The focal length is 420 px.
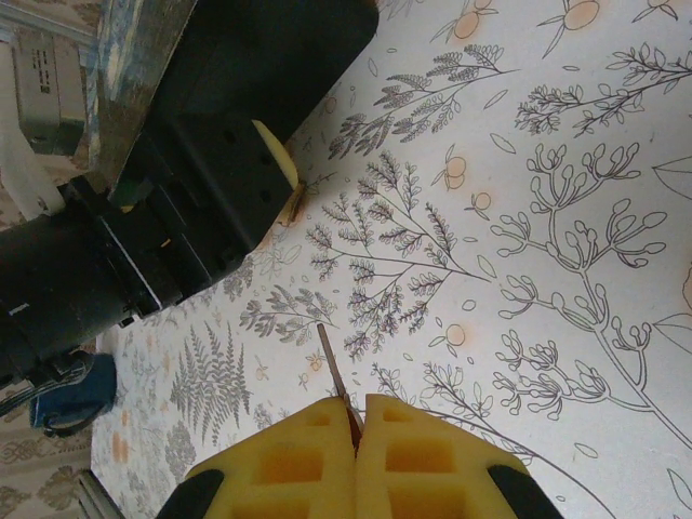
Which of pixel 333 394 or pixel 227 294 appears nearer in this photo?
pixel 333 394

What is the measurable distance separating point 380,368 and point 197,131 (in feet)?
0.434

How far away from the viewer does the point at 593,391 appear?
0.438 feet

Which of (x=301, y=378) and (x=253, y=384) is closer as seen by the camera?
(x=301, y=378)

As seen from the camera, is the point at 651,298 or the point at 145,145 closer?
the point at 651,298

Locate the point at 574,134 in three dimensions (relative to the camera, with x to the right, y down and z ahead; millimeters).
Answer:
(77, -42, 142)

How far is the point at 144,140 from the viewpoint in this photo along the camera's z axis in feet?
0.527

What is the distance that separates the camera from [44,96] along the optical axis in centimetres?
17.9

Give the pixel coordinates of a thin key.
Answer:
(333,373)

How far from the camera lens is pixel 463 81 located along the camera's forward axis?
0.176 meters

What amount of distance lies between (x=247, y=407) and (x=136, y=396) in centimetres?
26.3

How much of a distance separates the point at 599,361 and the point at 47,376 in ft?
0.660

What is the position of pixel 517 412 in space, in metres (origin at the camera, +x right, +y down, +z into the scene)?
(0.061, 0.055, 0.152)

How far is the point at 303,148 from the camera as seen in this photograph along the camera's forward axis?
0.262 meters

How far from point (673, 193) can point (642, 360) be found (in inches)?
1.96

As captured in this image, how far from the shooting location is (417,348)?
18.7 centimetres

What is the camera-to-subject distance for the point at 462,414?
168 mm

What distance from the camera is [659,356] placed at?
0.121m
